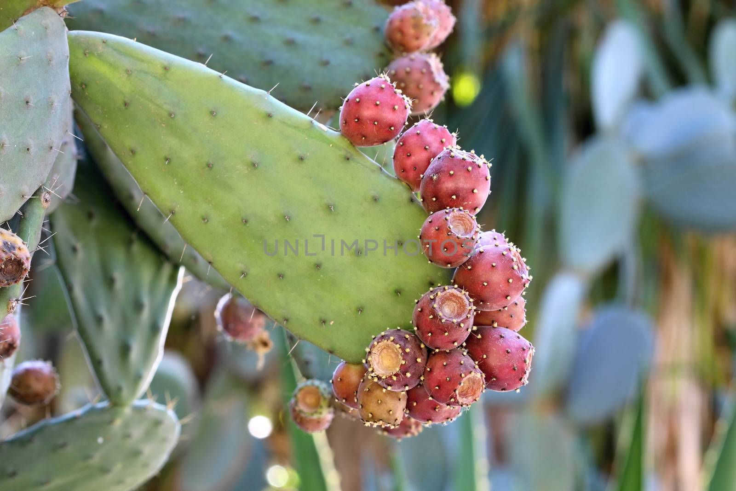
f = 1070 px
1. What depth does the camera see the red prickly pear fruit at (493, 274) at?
Roughly 80.7cm from the viewpoint.
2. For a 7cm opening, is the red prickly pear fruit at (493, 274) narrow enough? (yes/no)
yes
